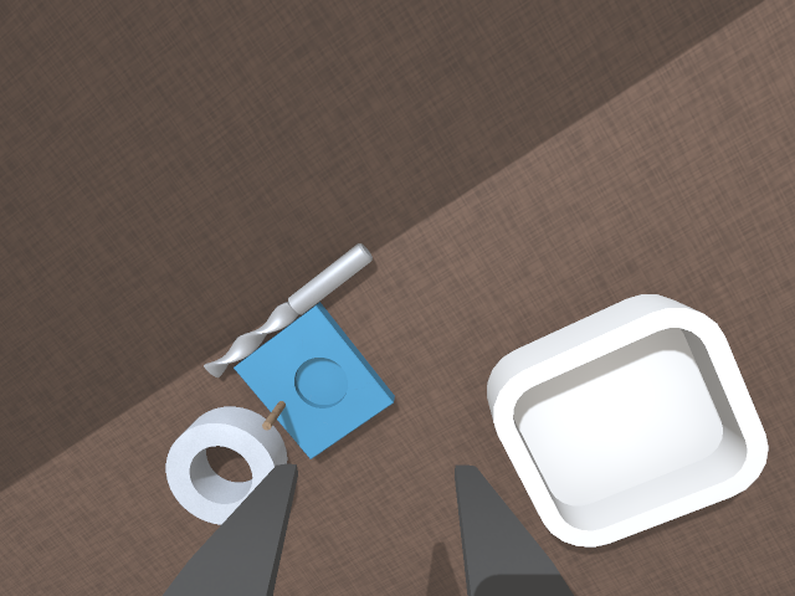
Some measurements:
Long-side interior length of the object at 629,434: 8.6 centimetres
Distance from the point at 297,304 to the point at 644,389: 16.8 centimetres
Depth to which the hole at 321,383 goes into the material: 0.4 centimetres
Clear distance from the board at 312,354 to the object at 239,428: 0.9 centimetres
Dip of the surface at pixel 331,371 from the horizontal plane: 0 degrees
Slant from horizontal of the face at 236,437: 0 degrees
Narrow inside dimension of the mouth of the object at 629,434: 7.8 centimetres
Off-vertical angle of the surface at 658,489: 0 degrees
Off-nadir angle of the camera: 13 degrees
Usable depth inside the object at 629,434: 1.9 centimetres
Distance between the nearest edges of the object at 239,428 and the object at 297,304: 1.8 centimetres
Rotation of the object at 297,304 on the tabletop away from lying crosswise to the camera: 38 degrees
